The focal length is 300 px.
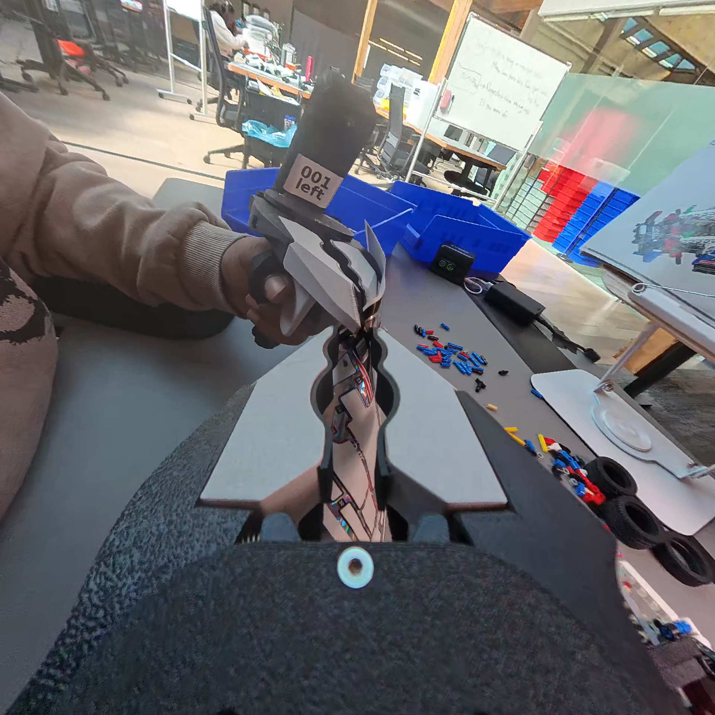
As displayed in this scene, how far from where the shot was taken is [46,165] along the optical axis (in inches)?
10.71

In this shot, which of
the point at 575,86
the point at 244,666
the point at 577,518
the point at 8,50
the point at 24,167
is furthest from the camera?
the point at 575,86

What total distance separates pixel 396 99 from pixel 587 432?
3.66 m

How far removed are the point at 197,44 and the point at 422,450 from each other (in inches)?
230.11

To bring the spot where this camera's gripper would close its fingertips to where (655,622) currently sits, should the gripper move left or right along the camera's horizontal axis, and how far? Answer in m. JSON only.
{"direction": "right", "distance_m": 0.204}

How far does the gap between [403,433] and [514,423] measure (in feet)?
1.13

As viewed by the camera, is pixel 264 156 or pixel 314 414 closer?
pixel 314 414

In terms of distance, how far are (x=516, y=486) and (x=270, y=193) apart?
8.91 inches

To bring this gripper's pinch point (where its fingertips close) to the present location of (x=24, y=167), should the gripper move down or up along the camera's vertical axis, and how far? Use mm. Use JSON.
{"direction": "up", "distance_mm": 146}

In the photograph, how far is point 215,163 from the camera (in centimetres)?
282.2

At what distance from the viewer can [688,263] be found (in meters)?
0.33

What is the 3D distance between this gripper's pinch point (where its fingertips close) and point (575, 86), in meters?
5.94

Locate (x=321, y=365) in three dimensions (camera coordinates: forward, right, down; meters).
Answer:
(0.105, -0.013, 0.003)

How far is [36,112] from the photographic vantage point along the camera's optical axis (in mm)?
2444

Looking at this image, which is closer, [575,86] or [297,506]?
[297,506]

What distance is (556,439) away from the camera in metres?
0.37

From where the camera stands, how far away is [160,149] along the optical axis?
265.7cm

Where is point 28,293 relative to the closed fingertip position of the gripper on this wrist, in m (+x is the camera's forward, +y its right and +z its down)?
(0.072, -0.247, -0.033)

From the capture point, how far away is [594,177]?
378.2 cm

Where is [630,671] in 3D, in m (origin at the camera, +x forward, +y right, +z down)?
(0.042, 0.038, 0.044)

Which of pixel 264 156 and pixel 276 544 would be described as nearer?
pixel 276 544

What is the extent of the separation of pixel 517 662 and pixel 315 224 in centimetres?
22.4

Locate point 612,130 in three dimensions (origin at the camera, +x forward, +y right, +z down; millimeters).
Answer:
(3566, 3031, -2703)

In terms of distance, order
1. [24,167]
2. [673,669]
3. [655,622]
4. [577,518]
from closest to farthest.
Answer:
[577,518] → [673,669] → [655,622] → [24,167]

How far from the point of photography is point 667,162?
3.10 m

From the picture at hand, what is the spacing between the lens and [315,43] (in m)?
4.71

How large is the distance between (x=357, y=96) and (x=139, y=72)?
6249 millimetres
